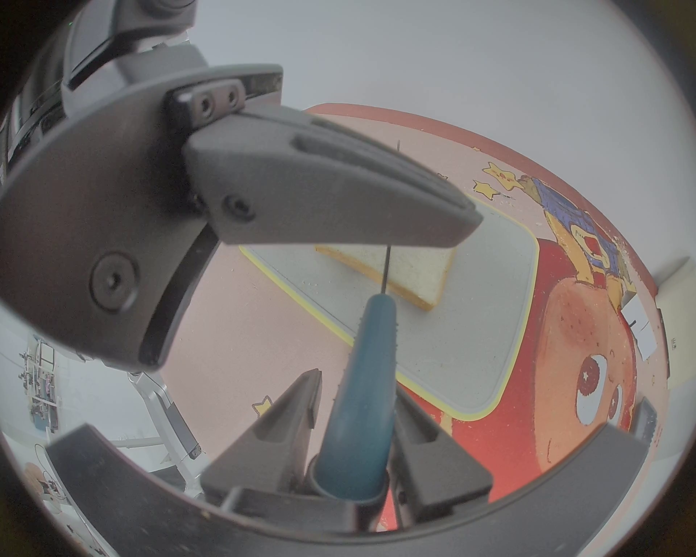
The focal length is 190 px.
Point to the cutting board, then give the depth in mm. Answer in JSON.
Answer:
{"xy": [479, 318], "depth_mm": 118}

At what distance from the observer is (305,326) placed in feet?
0.43

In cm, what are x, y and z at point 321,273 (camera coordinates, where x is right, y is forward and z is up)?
(-2.1, 14.6, 0.5)

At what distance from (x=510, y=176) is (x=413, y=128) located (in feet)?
0.63

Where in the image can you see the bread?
(410,272)

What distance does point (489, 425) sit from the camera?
86mm

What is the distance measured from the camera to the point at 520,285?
0.12 metres

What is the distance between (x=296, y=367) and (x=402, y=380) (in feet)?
0.23

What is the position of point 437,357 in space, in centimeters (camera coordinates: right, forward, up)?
(5.8, 11.0, -5.1)

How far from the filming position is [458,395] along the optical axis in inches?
3.81

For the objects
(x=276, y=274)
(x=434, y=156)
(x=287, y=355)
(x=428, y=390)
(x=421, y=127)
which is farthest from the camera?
(x=421, y=127)

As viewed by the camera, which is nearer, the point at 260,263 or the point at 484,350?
the point at 484,350

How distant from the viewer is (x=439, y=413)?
0.314ft

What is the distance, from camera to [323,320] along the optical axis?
0.425 feet

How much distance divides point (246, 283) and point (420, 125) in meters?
0.40

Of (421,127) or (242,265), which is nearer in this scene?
(242,265)

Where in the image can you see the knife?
[366,334]

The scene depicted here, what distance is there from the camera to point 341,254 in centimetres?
14.5

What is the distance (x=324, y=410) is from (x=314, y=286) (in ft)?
0.29

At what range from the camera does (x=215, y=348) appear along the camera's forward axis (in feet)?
0.41
